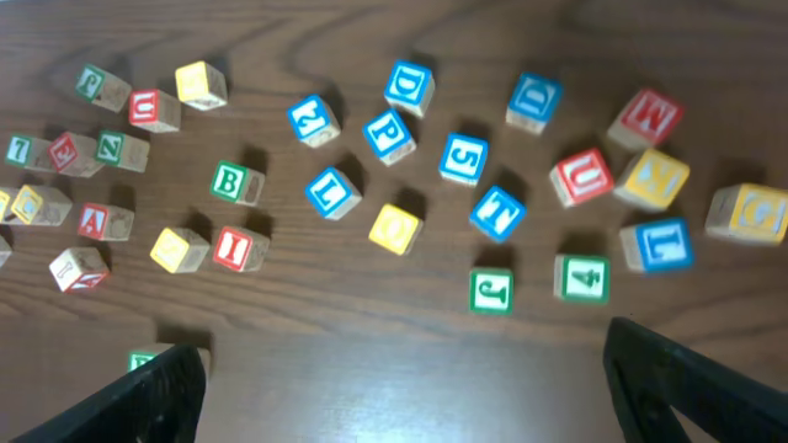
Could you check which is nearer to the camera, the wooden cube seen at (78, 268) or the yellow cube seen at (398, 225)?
the yellow cube
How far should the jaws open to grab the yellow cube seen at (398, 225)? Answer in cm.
around 3.2 cm
